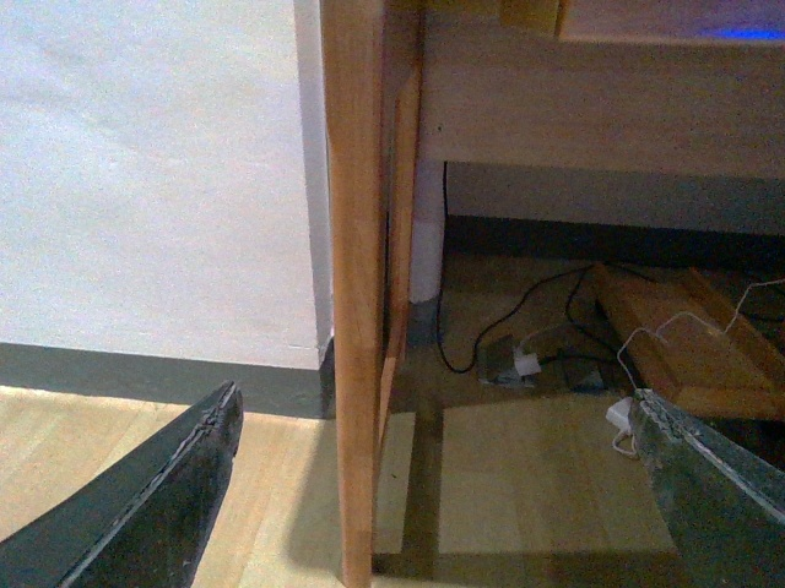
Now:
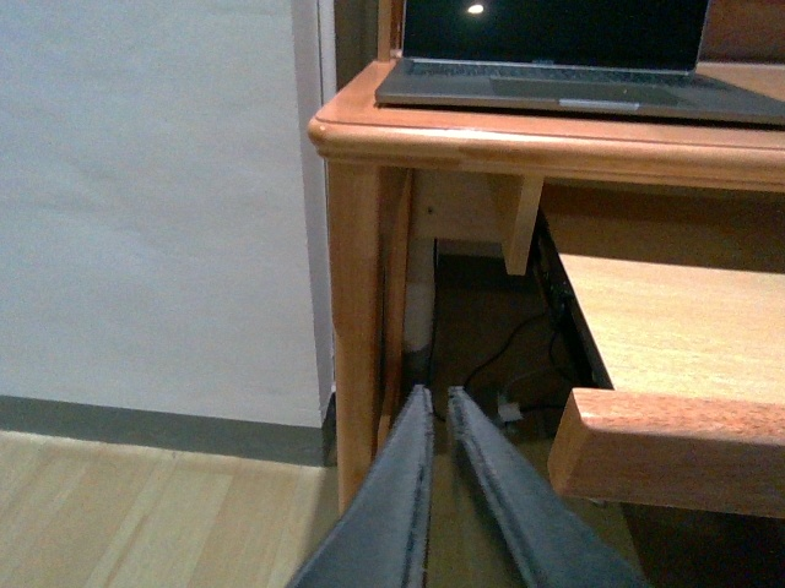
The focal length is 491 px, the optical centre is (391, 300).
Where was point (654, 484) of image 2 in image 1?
moved
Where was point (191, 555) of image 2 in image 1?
hidden
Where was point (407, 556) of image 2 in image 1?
on the gripper
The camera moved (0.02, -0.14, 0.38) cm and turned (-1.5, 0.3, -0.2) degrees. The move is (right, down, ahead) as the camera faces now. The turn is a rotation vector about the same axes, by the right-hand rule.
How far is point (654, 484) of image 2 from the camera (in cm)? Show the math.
Match in image 1: it moved, so can't triangulate
Estimated depth ≈ 19.3 cm
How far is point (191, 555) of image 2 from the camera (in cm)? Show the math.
Match in image 1: hidden, so can't triangulate
Estimated depth ≈ 80.4 cm
